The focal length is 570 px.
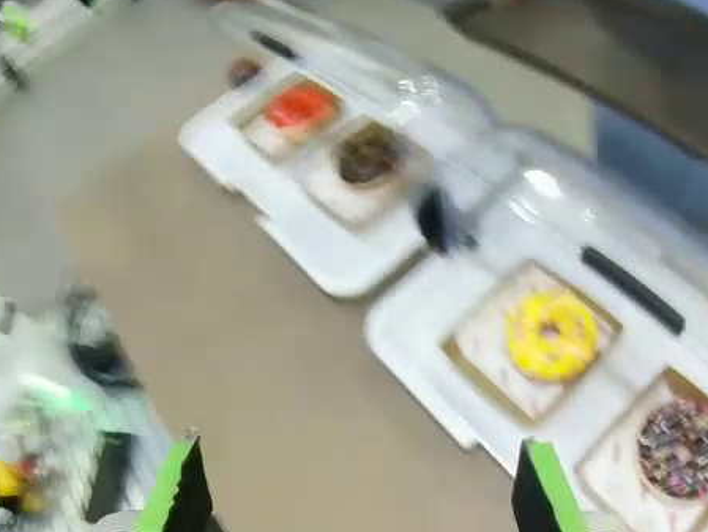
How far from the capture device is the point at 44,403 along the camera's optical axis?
827 mm

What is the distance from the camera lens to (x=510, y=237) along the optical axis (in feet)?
2.085

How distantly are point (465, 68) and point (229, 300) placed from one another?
173.0 centimetres

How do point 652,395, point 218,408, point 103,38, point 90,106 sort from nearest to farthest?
point 652,395, point 218,408, point 90,106, point 103,38

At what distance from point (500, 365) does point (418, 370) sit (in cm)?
8.4

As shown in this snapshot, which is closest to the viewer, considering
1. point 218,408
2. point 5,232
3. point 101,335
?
point 218,408

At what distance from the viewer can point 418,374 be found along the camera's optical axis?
0.564 m

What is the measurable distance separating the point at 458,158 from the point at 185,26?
3.044 meters

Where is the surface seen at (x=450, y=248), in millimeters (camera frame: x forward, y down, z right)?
(617, -19, 105)

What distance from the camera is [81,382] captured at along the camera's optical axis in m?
0.864

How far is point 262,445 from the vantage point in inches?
23.22

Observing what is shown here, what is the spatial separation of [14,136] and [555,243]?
3358 mm

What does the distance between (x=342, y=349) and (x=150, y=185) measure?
468 millimetres

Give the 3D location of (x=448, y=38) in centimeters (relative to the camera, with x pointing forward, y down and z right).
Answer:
(225.6, -95.5, 40.0)

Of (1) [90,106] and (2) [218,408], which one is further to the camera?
(1) [90,106]

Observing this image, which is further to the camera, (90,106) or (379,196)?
(90,106)

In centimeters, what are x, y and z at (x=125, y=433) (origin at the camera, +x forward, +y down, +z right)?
(80.0, 25.3, -34.9)

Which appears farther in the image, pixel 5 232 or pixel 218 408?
pixel 5 232

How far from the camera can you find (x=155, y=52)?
9.715ft

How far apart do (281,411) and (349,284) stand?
0.528 ft

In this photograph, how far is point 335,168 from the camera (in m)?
0.756

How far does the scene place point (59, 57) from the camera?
3.422 metres

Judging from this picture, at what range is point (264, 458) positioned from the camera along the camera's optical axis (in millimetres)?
580
